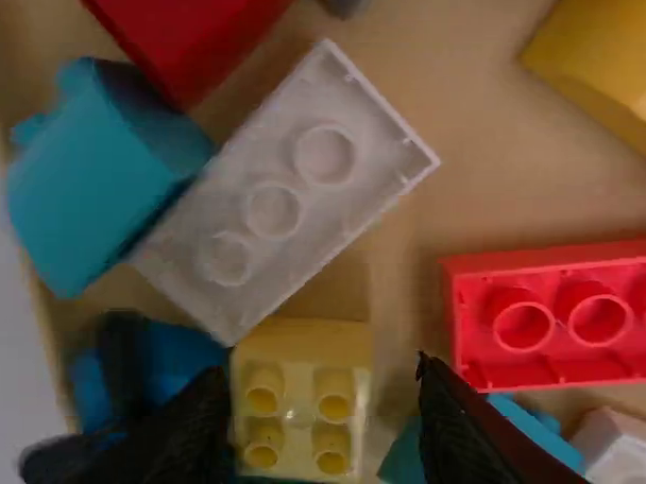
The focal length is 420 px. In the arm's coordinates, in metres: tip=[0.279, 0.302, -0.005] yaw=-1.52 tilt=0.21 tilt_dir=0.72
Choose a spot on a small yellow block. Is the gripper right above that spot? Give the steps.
Small yellow block: at (301, 386)
Spot straight below the gripper: (324, 383)
Error right in the image ≈ -0.004 m
Error up in the image ≈ 0.004 m
Image right, in the arm's axes = (cos(yaw), sin(yaw)) = (cos(-1.52), sin(-1.52)) = (0.051, -0.999)
Image up, in the arm's axes = (-sin(yaw), cos(yaw)) = (0.999, 0.051)
Move = error right × image right + error up × image up = -0.004 × (0.051, -0.999) + 0.004 × (0.999, 0.051) = (0.004, 0.004) m
Target = tip + move = (0.279, 0.302) + (0.004, 0.004) = (0.283, 0.306) m
Distance to move = √(0.004² + 0.004²) = 0.006 m
Lined up (within 0.02 m)? 0.006 < 0.02, so yes
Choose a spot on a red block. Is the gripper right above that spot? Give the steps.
Red block: at (558, 314)
Spot straight below the gripper: (324, 383)
Error right in the image ≈ 0.052 m
Error up in the image ≈ 0.015 m
Image right, in the arm's axes = (cos(yaw), sin(yaw)) = (cos(-1.52), sin(-1.52)) = (0.051, -0.999)
Image up, in the arm's axes = (-sin(yaw), cos(yaw)) = (0.999, 0.051)
Move = error right × image right + error up × image up = 0.052 × (0.051, -0.999) + 0.015 × (0.999, 0.051) = (0.018, -0.051) m
Target = tip + move = (0.279, 0.302) + (0.018, -0.051) = (0.297, 0.251) m
Distance to move = √(0.018² + (-0.051)²) = 0.054 m
Lined up (within 0.02 m)? 0.054 ≥ 0.02, so no
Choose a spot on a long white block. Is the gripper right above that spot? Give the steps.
Long white block: at (292, 192)
Spot straight below the gripper: (324, 383)
Error right in the image ≈ -0.007 m
Error up in the image ≈ 0.043 m
Image right, in the arm's axes = (cos(yaw), sin(yaw)) = (cos(-1.52), sin(-1.52)) = (0.051, -0.999)
Image up, in the arm's axes = (-sin(yaw), cos(yaw)) = (0.999, 0.051)
Move = error right × image right + error up × image up = -0.007 × (0.051, -0.999) + 0.043 × (0.999, 0.051) = (0.043, 0.009) m
Target = tip + move = (0.279, 0.302) + (0.043, 0.009) = (0.322, 0.311) m
Distance to move = √(0.043² + 0.009²) = 0.044 m
Lined up (within 0.02 m)? 0.044 ≥ 0.02, so no
